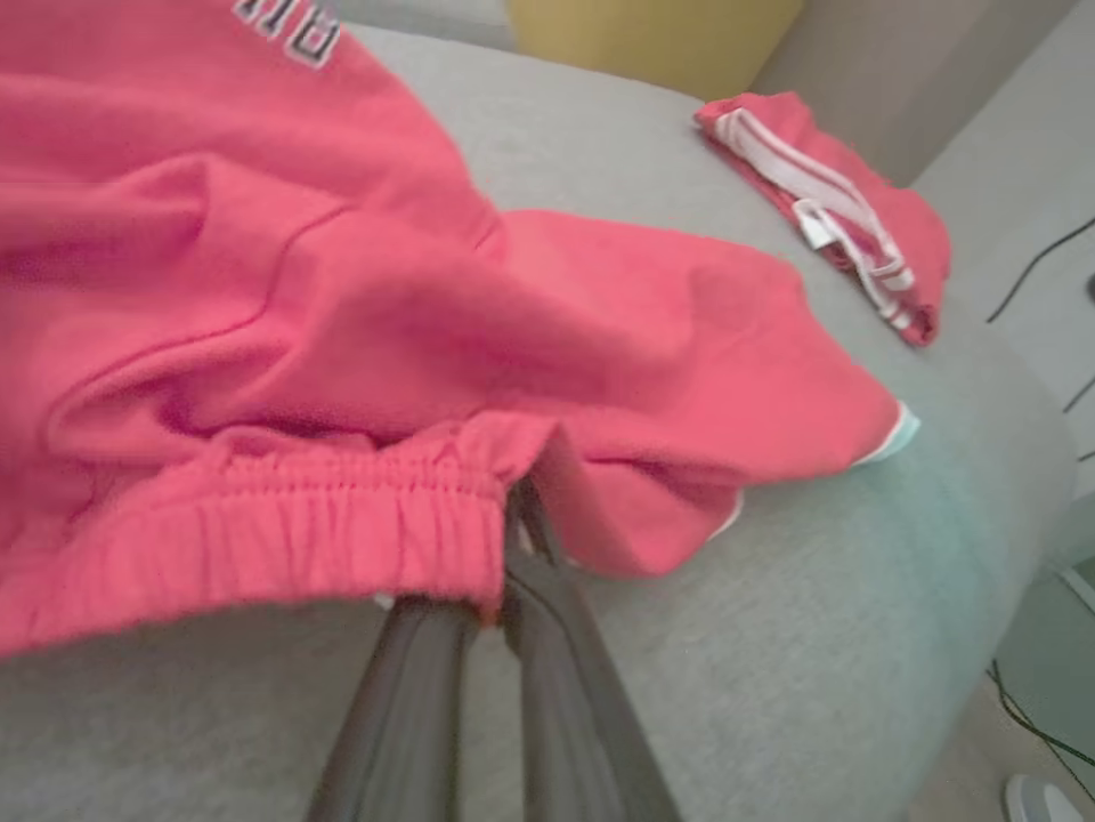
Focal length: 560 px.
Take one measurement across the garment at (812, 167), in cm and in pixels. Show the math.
Real size ~ 18.7 cm
Edge pixels: (740, 95), (941, 296)
Size in pixels = sqrt((941 - 740)**2 + (296 - 95)**2) = 284 px
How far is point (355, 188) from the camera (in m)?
0.136
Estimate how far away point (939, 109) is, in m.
0.675
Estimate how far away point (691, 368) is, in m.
0.177
